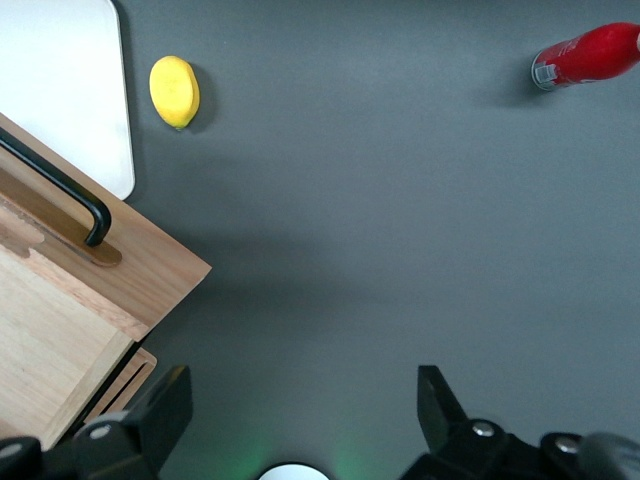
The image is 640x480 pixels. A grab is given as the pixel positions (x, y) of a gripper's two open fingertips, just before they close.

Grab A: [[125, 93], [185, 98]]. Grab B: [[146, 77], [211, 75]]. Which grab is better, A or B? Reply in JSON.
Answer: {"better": "B", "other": "finger_hits_object"}

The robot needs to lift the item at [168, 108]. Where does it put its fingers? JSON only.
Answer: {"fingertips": [[147, 92], [211, 83]]}

